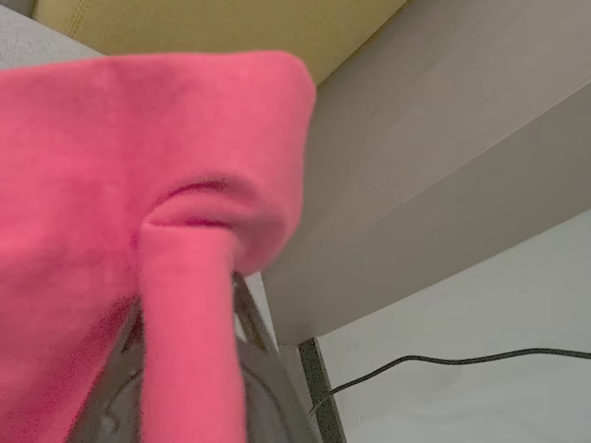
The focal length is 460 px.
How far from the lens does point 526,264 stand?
62.3 centimetres

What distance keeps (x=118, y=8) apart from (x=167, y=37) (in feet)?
0.172

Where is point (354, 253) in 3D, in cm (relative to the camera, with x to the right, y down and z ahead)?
(6.5, 3.8, 55.8)

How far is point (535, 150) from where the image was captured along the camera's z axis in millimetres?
463

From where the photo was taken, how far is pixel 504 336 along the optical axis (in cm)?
60.5

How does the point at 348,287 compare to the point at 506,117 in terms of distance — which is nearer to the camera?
the point at 506,117

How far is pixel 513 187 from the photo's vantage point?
509mm

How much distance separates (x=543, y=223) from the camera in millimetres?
601

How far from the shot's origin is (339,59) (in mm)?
535

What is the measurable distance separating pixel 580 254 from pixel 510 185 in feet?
0.475

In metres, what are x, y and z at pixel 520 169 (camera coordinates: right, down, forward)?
(0.204, -0.047, 0.482)

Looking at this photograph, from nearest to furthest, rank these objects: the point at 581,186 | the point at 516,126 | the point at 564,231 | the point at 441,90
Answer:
the point at 516,126
the point at 441,90
the point at 581,186
the point at 564,231

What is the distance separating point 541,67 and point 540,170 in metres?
0.104

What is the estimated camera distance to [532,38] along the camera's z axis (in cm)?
43.7

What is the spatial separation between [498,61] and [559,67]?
0.047 meters

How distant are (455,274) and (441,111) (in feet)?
0.881

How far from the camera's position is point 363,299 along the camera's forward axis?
0.676 metres

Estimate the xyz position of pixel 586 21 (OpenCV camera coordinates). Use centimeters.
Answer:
(22.2, -15.5, 41.5)

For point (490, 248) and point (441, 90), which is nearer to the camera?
point (441, 90)

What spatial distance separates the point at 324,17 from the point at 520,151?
220mm

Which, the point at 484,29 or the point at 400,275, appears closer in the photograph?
the point at 484,29

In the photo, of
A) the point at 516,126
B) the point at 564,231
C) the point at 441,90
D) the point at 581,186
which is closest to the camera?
the point at 516,126

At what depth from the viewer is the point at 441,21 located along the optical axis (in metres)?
0.493
